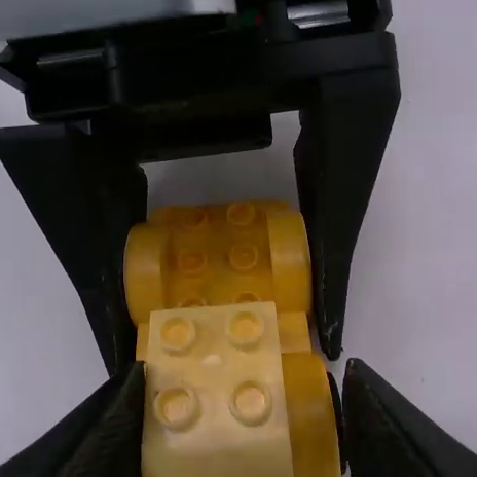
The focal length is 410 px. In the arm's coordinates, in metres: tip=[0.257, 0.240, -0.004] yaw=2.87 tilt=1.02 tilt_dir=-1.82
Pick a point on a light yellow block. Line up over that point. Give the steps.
Light yellow block: at (216, 417)
Spot straight below the gripper: (246, 382)
Error right in the image ≈ -0.006 m
Error up in the image ≈ -0.008 m
Image right, in the arm's axes = (cos(yaw), sin(yaw)) = (cos(2.87), sin(2.87)) = (-0.963, 0.268)
Image up, in the arm's axes = (-sin(yaw), cos(yaw)) = (-0.268, -0.963)
Move = error right · image right + error up · image up = -0.006 · (-0.963, 0.268) + (-0.008) · (-0.268, -0.963) = (0.008, 0.006) m
Target = tip + move = (0.257, 0.240) + (0.008, 0.006) = (0.265, 0.246) m
Length of the move = √(0.008² + 0.006²) = 0.010 m
Lined up to begin with (within 0.02 m)? 0.010 < 0.02, so yes
